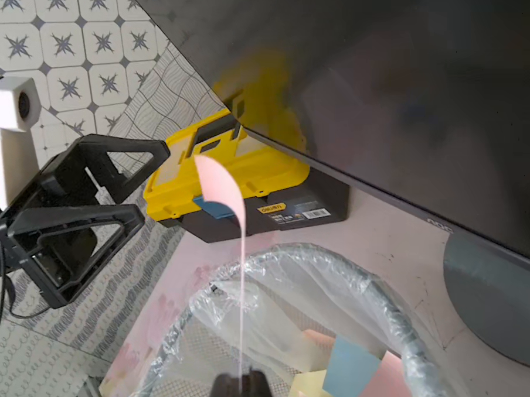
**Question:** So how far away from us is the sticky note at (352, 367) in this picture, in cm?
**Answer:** 33.2 centimetres.

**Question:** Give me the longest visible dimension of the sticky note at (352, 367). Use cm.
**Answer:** 4.7 centimetres.

